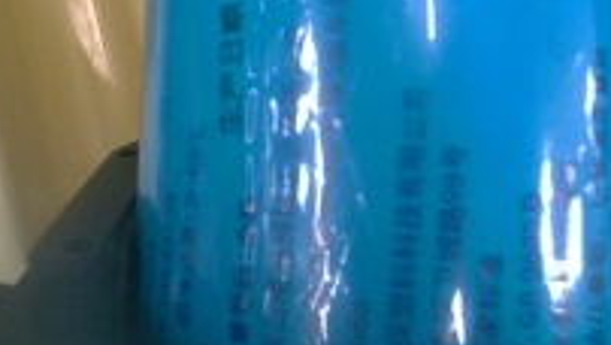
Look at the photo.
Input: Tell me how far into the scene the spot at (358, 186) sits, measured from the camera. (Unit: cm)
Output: Maybe 6.2 cm.
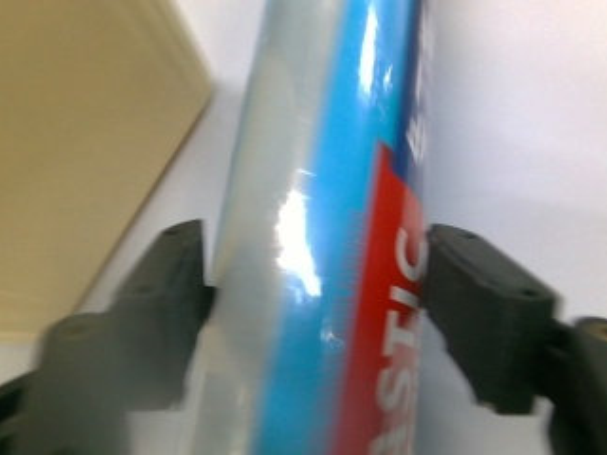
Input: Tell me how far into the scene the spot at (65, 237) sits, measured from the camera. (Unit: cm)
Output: Maybe 14.1 cm.
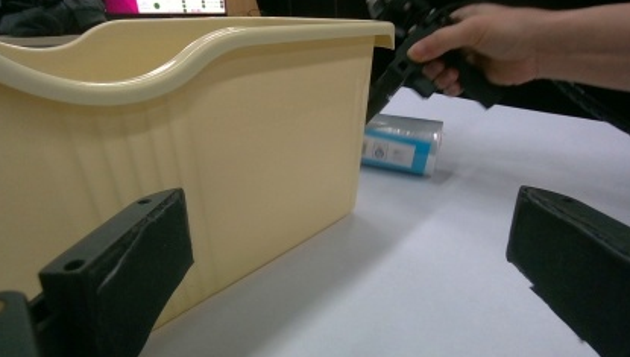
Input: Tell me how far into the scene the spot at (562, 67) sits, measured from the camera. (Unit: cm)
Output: Maybe 29.5 cm.
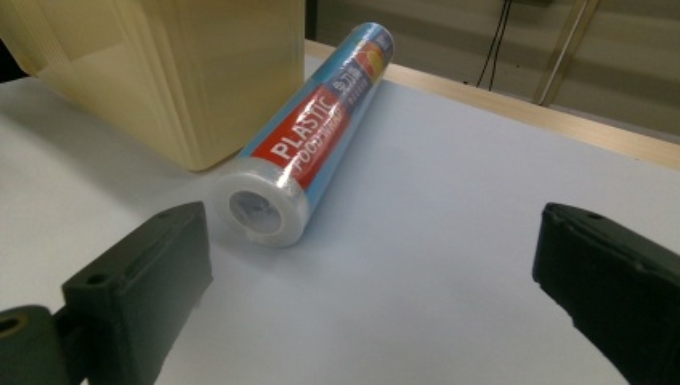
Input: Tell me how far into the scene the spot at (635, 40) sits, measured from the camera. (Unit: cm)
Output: Maybe 111.7 cm.
